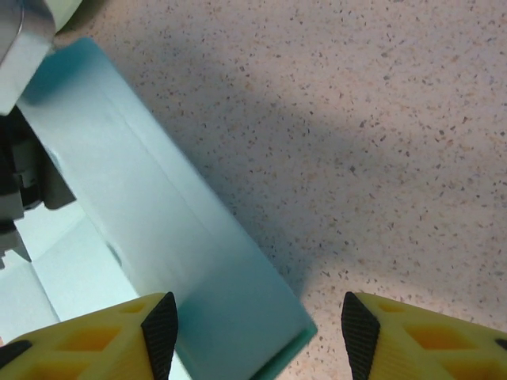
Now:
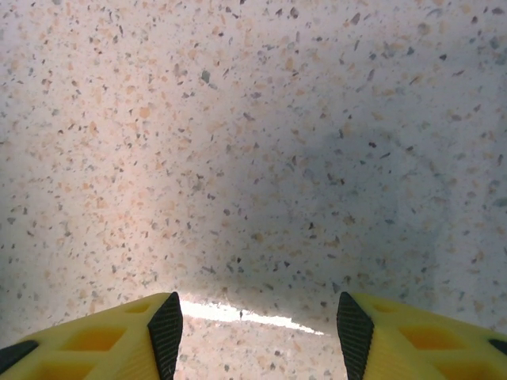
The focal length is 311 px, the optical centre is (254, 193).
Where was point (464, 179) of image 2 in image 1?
[481, 257]
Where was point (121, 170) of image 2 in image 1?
[285, 203]
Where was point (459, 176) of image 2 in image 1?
[478, 255]
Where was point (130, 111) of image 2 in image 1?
[301, 173]
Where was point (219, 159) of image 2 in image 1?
[349, 213]
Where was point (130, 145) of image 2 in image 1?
[296, 191]
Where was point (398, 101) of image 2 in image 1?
[452, 210]
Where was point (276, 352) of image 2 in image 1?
hidden
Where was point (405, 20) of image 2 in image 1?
[462, 174]
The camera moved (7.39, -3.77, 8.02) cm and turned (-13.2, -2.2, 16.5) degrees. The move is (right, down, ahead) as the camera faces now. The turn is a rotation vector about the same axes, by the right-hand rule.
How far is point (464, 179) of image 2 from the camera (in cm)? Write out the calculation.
Match in image 1: (481, 257)
Lens distortion: small
Corrected for the turn = (481, 257) rotated by (13.2, 2.2, -16.5) degrees = (499, 116)
Shift in y = 116 - 179 = -63 px
Pixels from centre = 116 - 193 = -77 px
Depth = (focal length * move down - pixels from centre * move ahead) / shift = (311 * (-3.77) - (-77) * 8.02) / (-63) = (-1172.47 - (-617.54)) / (-63) = -554.93 / (-63) = 8.8 cm
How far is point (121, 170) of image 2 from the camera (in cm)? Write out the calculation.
Match in image 1: (285, 203)
Lens distortion: small
Corrected for the turn = (285, 203) rotated by (13.2, 2.2, -16.5) degrees = (289, 120)
Shift in x = 289 - 121 = 168 px
Pixels from centre = 289 - 254 = 35 px
Depth = (focal length * move right - pixels from centre * move ahead) / shift = (311 * 7.39 - 35 * 8.02) / 168 = (2298.29 - 280.7) / 168 = 2017.59 / 168 = 12.0 cm
